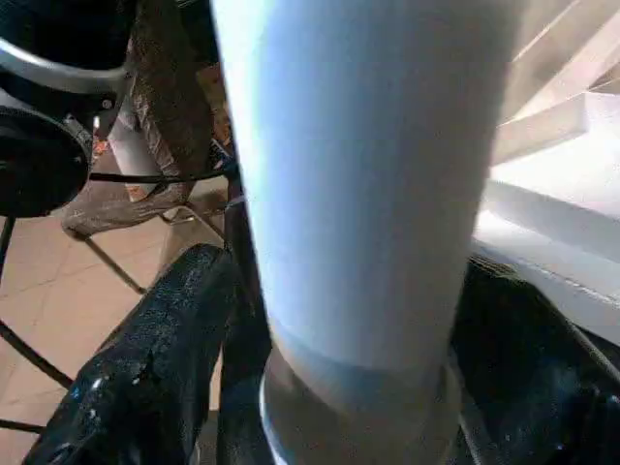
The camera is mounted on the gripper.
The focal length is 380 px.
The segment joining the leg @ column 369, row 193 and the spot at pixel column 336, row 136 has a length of 0.008 m.
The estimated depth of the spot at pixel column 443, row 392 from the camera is 0.079 m.
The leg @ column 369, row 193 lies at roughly 0.048 m from the camera.
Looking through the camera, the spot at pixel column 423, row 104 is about 0.043 m away.
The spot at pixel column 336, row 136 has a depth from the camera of 0.045 m.
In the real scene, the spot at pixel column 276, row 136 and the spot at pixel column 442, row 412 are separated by 0.065 m, point to point.
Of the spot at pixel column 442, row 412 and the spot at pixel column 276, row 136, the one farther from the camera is the spot at pixel column 442, row 412.
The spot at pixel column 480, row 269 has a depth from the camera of 0.079 m.
